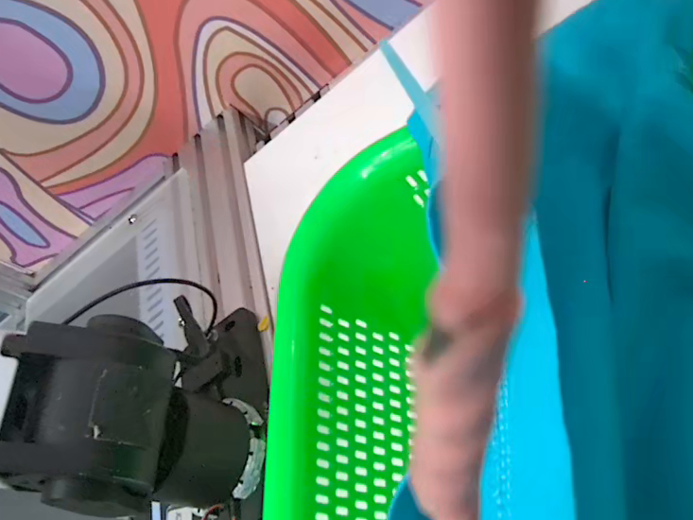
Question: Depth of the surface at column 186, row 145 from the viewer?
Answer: About 62.9 centimetres from the camera.

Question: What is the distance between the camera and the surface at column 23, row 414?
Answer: Close to 32.1 centimetres.

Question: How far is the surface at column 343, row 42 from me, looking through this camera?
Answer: Depth: 58.8 centimetres.

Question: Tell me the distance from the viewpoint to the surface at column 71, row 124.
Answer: Maybe 59.4 centimetres.

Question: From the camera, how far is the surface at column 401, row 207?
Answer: Looks like 33.7 centimetres.

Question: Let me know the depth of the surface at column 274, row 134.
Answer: That's 58.8 centimetres.

